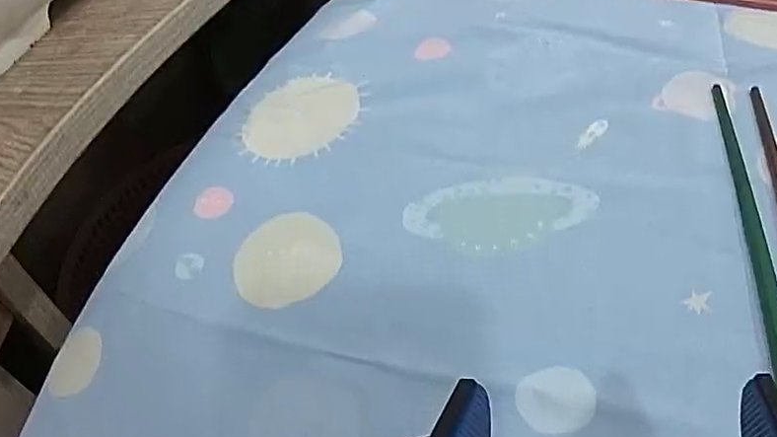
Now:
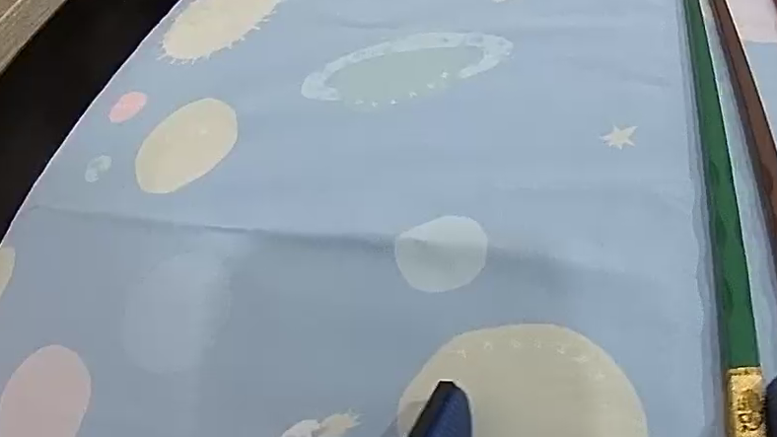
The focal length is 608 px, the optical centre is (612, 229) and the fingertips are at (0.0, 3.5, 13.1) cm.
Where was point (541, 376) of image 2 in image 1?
out of view
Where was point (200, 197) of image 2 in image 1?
[311, 320]
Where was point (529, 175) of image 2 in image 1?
[624, 334]
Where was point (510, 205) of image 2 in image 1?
[610, 361]
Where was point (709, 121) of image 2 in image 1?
[768, 290]
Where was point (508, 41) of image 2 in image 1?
[594, 194]
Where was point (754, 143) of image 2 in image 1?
out of view
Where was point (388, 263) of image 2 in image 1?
[508, 406]
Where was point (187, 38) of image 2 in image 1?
[269, 136]
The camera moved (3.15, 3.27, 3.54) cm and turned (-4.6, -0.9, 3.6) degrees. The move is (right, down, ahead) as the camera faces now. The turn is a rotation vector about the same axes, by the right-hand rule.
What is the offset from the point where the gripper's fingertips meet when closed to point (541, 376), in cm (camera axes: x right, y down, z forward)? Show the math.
Same point in image 1: out of view, so can't triangulate
Estimated depth ≈ 12.9 cm
Right of the camera = (x - centre x) · depth / focal length = (541 - 612) · 12.9 / 608 = -1.5 cm
Down from the camera = (y - centre y) · depth / focal length = (376 - 229) · 12.9 / 608 = 3.1 cm
Offset = (right, down, depth) - fingertips = (-1.5, 3.1, 12.9) - (0.0, 3.5, 13.1) = (-1.5, -0.4, -0.2) cm
Between the fingers? yes
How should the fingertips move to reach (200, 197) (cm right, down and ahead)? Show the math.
Same point in image 1: (311, 320)
Lens distortion: too large to triangulate
Estimated depth ≈ 16.2 cm
Right of the camera ≈ -13.2 cm
Down from the camera ≈ -1.0 cm
Offset = (right, down, depth) - fingertips = (-13.2, -1.0, 16.2) - (0.0, 3.5, 13.1) = (-13.2, -4.5, 3.1) cm
Between the fingers? no
